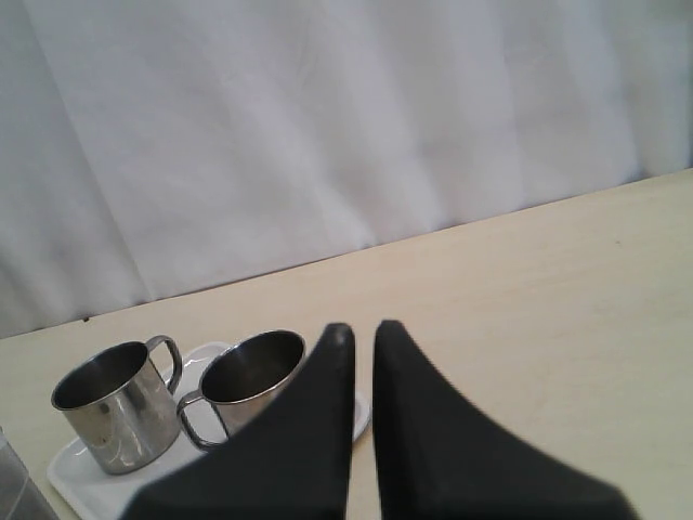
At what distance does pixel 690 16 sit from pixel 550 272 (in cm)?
33.2

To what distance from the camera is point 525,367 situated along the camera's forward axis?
0.430m

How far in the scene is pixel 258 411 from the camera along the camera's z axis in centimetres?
36.8

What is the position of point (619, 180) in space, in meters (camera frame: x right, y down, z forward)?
(0.342, -0.074, 0.672)

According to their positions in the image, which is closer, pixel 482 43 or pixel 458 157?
pixel 482 43

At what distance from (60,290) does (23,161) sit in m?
0.192

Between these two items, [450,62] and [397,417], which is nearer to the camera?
[397,417]

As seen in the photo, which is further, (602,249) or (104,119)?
(104,119)

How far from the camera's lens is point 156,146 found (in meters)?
0.679

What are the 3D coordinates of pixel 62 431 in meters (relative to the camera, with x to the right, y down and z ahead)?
(-0.287, 0.195, 0.546)

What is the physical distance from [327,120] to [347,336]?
0.573 meters

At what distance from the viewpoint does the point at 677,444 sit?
1.089 ft

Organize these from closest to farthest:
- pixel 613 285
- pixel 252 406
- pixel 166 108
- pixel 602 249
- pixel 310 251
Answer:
pixel 252 406 → pixel 613 285 → pixel 602 249 → pixel 166 108 → pixel 310 251

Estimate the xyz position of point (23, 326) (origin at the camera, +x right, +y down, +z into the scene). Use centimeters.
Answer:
(-48.3, 13.0, 80.7)

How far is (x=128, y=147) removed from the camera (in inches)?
26.84

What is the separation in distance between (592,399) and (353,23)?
0.457 meters

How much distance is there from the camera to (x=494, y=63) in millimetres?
621

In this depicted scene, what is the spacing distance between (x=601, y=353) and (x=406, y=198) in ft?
1.086

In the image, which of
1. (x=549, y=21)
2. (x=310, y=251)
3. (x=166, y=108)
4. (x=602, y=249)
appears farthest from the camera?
(x=310, y=251)

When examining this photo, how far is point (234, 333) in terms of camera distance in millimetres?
619

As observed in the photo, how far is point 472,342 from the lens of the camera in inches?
18.82

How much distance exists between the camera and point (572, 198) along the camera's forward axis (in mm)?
671

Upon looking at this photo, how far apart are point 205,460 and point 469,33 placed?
624 millimetres
